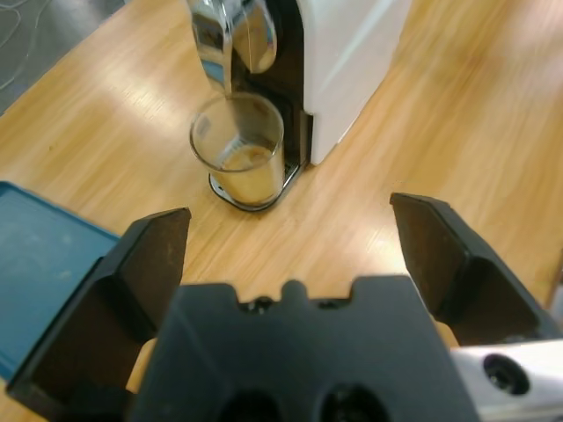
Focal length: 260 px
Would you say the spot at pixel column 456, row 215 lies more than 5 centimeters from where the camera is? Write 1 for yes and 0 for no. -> 1
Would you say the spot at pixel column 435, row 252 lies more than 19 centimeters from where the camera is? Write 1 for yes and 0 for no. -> 0
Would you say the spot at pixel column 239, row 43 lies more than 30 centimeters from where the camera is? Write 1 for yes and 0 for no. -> 0
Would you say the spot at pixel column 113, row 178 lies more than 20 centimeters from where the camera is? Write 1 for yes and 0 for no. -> 1
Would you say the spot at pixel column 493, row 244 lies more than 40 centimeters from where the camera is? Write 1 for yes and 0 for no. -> 0
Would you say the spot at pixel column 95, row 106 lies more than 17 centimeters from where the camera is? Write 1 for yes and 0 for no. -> 1
